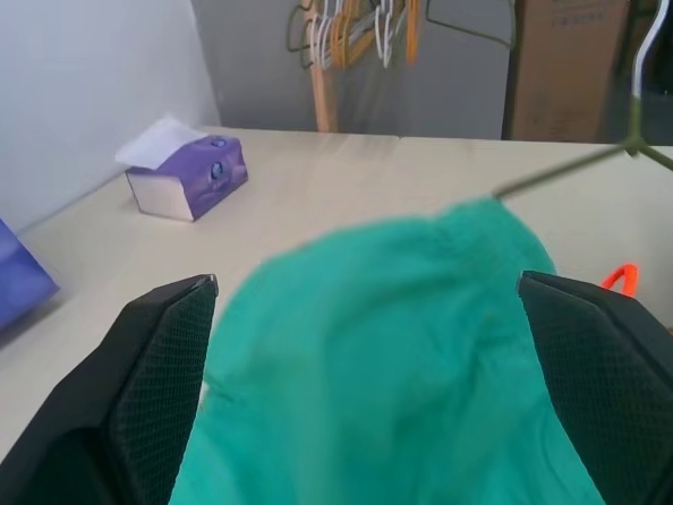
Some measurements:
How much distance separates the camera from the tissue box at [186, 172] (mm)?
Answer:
Estimated at 538mm.
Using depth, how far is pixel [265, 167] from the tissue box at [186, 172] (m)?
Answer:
They're about 0.15m apart.
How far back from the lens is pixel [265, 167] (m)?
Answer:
I'd estimate 0.66m.
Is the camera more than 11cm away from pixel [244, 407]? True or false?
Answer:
True
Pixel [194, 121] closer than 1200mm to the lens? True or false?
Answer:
True
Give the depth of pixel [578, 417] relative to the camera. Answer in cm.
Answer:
About 8cm.
